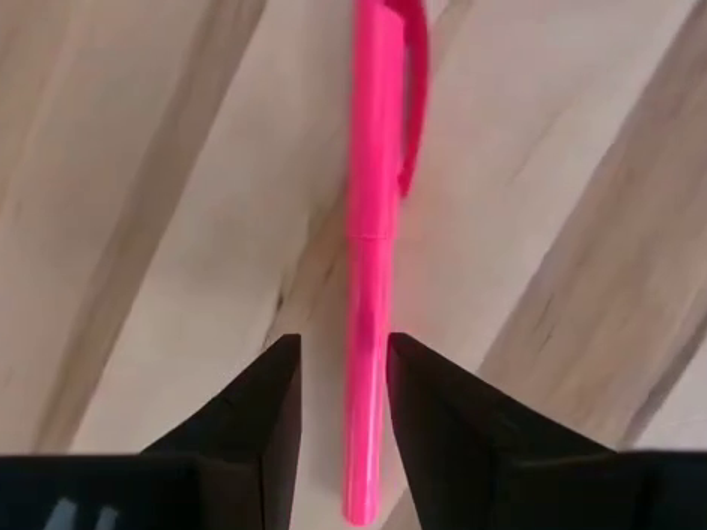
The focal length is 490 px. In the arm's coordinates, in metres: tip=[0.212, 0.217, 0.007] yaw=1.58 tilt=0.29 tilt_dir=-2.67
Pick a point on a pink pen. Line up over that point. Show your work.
Pink pen: at (370, 238)
Going straight down, the gripper lands at: (352, 340)
Gap right in the image ≈ 0.004 m
Gap up in the image ≈ 0.025 m
Image right, in the arm's axes = (cos(yaw), sin(yaw)) = (cos(1.58), sin(1.58)) = (-0.009, 1.000)
Image up, in the arm's axes = (-sin(yaw), cos(yaw)) = (-1.000, -0.009)
Move = gap right * image right + gap up * image up = 0.004 * (-0.009, 1.000) + 0.025 * (-1.000, -0.009) = (-0.025, 0.004) m
Goal = tip + move = (0.212, 0.217) + (-0.025, 0.004) = (0.187, 0.221) m
Distance to move = sqrt((-0.025)^2 + 0.004^2) = 0.025 m
Lined up before the move (within 0.02 m)? 0.025 >= 0.02, so no
